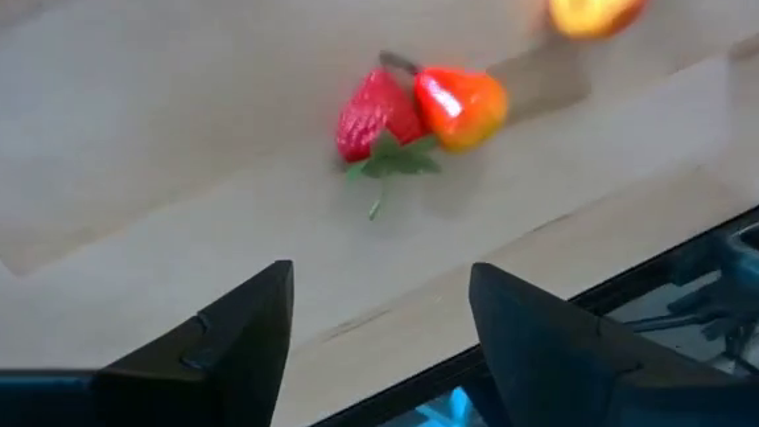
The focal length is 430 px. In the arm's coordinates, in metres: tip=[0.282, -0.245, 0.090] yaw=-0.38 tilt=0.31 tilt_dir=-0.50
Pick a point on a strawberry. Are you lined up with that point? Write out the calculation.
Strawberry: pixel (374, 115)
Spot straight below the gripper: (311, 190)
Offset right in the image ≈ 0.016 m
Offset up in the image ≈ 0.033 m
Image right, in the arm's axes = (cos(yaw), sin(yaw)) = (cos(-0.38), sin(-0.38)) = (0.929, -0.371)
Image up, in the arm's axes = (-sin(yaw), cos(yaw)) = (0.371, 0.929)
Move = offset right * image right + offset up * image up = 0.016 * (0.929, -0.371) + 0.033 * (0.371, 0.929) = (0.027, 0.025) m
Target = tip + move = (0.282, -0.245) + (0.027, 0.025) = (0.309, -0.220) m
Length of the move = sqrt(0.027^2 + 0.025^2) = 0.037 m
Lined up (within 0.02 m)? 0.037 >= 0.02, so no
